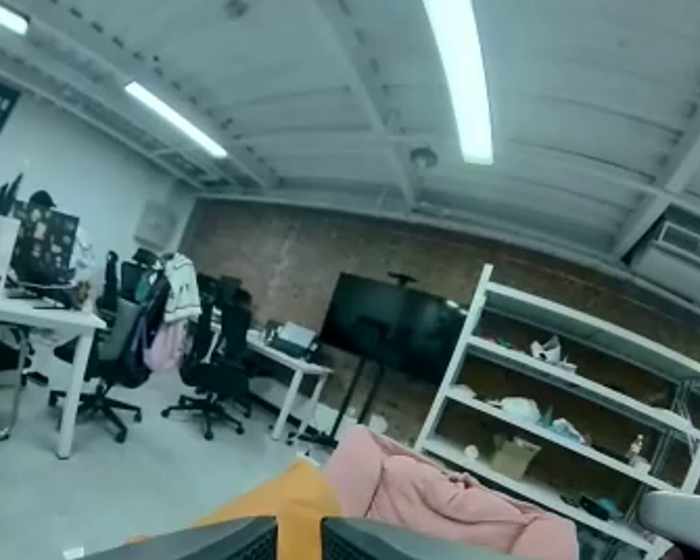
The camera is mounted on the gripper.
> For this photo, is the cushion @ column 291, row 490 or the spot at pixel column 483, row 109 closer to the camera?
That would be the cushion @ column 291, row 490.
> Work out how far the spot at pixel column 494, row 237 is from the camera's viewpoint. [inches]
The spot at pixel column 494, row 237 sits about 119.7 inches away.
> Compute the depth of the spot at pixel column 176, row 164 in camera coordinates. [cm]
That's 432.1 centimetres.
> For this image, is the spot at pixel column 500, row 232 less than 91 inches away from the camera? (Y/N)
N
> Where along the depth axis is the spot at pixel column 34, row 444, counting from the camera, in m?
It's about 0.978 metres away.
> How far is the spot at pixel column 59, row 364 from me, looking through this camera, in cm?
About 195.0 centimetres from the camera.
